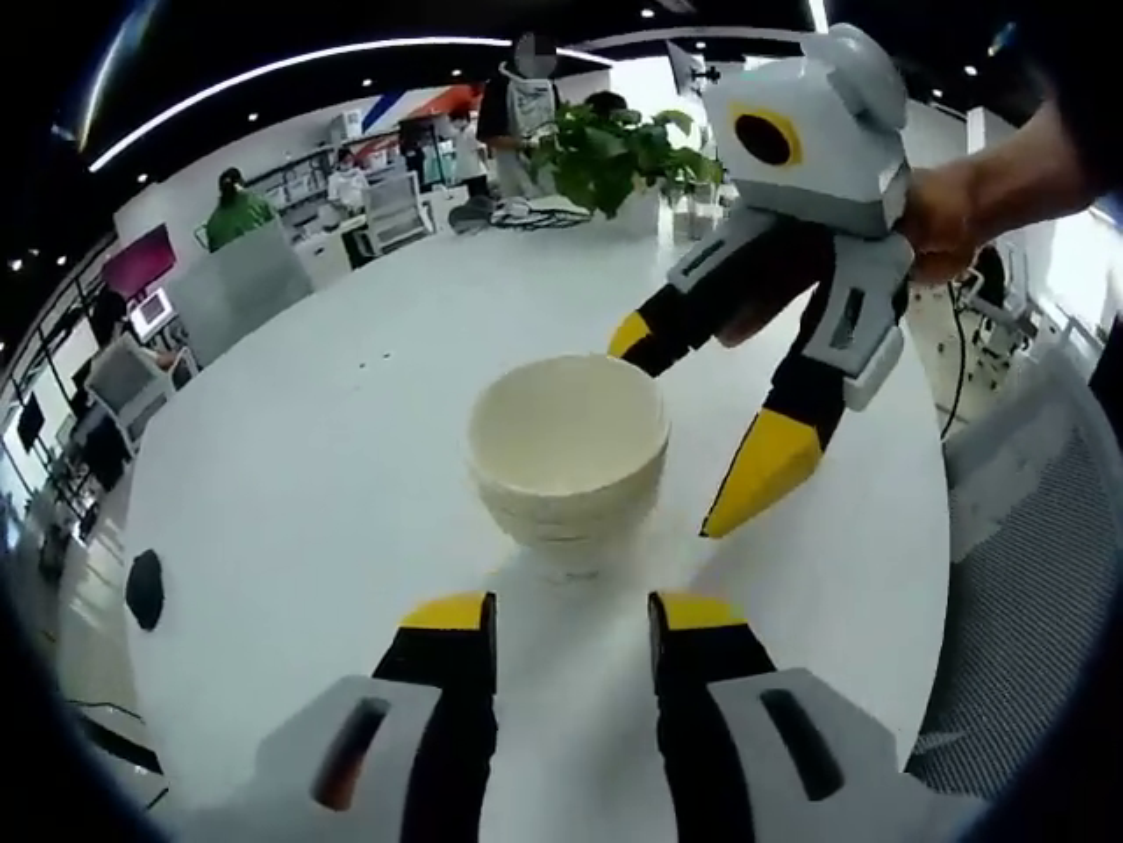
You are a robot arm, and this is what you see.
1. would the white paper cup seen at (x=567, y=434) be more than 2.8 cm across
Yes.
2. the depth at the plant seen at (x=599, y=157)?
53.6 cm.
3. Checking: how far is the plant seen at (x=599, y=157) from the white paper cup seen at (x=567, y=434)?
62.3 cm.
